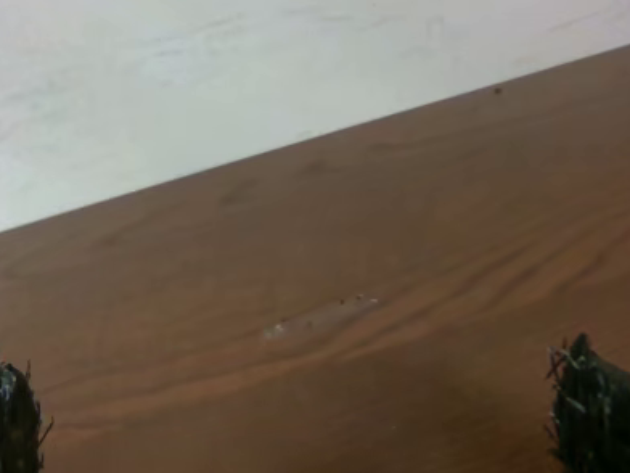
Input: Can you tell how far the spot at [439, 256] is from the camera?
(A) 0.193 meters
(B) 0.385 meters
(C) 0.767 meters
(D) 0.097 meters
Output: (B)
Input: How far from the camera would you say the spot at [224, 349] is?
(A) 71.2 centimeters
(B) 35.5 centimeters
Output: (B)
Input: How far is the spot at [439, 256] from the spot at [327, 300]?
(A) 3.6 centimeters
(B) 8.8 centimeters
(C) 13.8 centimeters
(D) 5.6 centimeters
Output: (B)
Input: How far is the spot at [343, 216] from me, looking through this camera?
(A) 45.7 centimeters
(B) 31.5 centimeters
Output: (A)
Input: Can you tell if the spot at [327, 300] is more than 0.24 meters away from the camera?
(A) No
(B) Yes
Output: (B)
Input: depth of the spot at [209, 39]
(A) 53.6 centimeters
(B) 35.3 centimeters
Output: (A)
